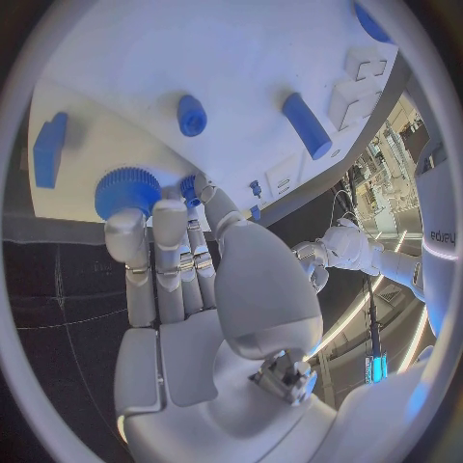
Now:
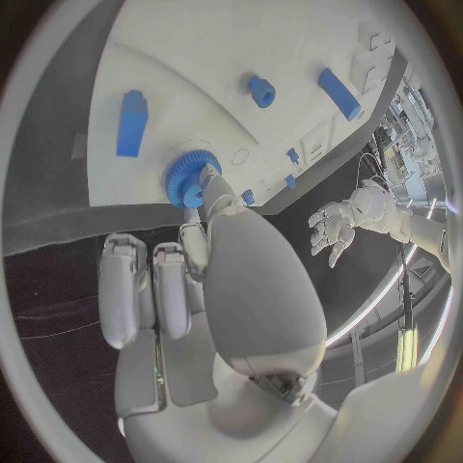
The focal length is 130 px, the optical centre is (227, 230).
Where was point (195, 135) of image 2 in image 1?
[128, 157]
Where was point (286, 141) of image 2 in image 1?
[246, 172]
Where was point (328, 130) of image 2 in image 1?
[298, 165]
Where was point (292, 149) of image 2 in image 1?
[255, 182]
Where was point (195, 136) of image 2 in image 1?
[128, 158]
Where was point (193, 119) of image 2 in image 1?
[123, 139]
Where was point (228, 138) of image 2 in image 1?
[170, 163]
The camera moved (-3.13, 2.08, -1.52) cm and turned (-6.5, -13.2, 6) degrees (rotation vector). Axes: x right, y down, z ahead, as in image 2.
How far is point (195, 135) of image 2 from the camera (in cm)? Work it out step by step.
Match in image 1: (128, 157)
Lens distortion: too large to triangulate
Depth by eye ≈ 9.8 cm
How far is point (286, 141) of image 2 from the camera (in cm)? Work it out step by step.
Match in image 1: (246, 172)
Lens distortion: too large to triangulate
Depth by eye ≈ 15.8 cm
